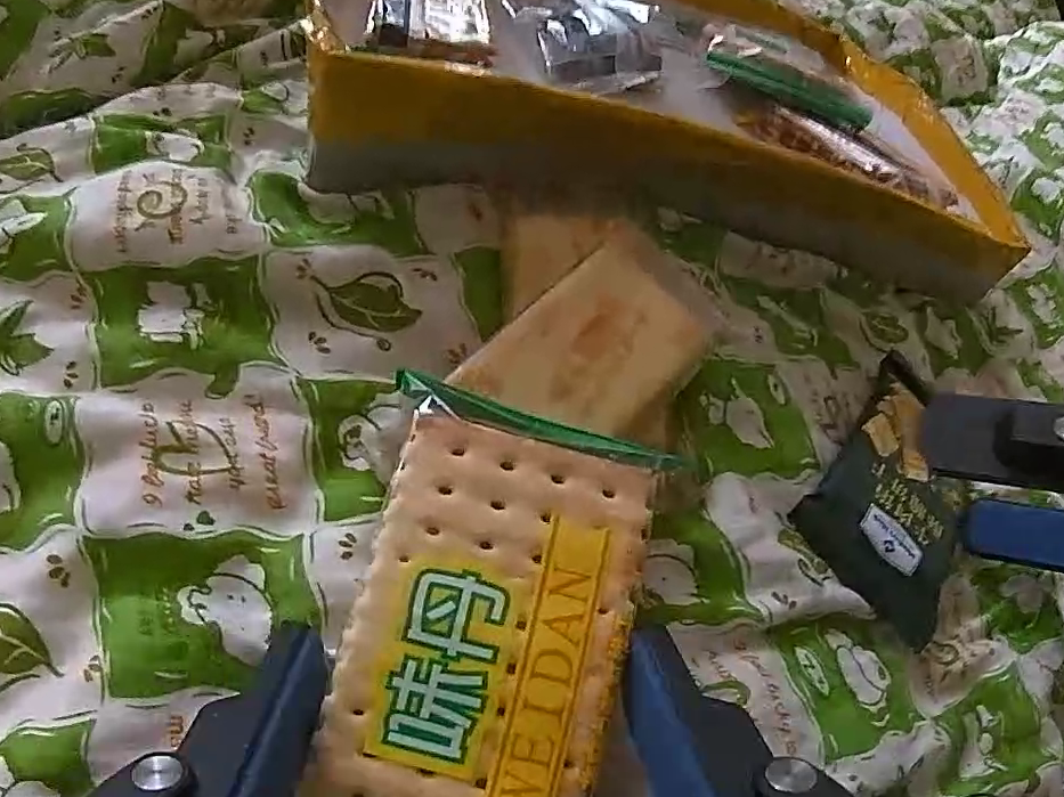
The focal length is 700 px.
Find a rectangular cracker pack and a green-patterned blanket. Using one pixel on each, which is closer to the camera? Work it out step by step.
Rectangular cracker pack: at (446, 787), depth ≈ 10.2 cm
Green-patterned blanket: at (40, 360), depth ≈ 13.8 cm
Comparison: 10.2 < 13.8
Closer to the camera: rectangular cracker pack
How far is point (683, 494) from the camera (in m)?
0.156
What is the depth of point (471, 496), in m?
0.123
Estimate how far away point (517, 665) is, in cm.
11.1
